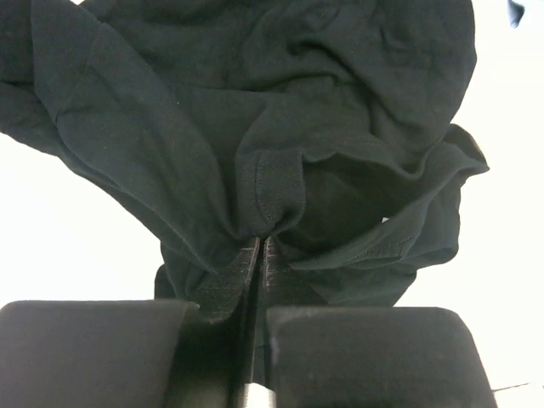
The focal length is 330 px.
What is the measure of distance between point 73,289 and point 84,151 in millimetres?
99

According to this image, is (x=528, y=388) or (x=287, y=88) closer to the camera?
(x=287, y=88)

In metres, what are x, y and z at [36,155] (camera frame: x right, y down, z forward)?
(-0.155, -0.033, 0.211)

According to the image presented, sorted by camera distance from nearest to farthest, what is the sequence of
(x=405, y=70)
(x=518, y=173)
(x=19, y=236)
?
(x=19, y=236) < (x=405, y=70) < (x=518, y=173)

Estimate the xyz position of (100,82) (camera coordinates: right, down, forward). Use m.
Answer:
(-0.106, -0.074, 0.197)

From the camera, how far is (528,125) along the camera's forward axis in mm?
345

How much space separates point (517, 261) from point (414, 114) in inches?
9.32

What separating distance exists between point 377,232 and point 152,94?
6.33 inches

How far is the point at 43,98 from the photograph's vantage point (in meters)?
0.20

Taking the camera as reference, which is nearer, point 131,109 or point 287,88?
point 131,109

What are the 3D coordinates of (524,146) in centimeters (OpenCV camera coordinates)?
(26.2, -6.3, 34.6)

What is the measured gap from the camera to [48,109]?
200 millimetres

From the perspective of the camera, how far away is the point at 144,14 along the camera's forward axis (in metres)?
0.23

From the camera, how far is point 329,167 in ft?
0.70

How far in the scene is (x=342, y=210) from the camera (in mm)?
216

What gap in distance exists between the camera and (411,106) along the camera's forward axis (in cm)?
23.3

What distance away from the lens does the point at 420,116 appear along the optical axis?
235 mm

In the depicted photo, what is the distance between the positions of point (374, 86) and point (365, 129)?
0.03m

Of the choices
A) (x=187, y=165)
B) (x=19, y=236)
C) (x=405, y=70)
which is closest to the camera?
(x=187, y=165)

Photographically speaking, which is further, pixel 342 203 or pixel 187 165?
pixel 342 203

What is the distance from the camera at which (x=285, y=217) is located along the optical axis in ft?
0.54

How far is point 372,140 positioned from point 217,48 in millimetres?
129

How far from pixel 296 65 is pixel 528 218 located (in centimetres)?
30.7
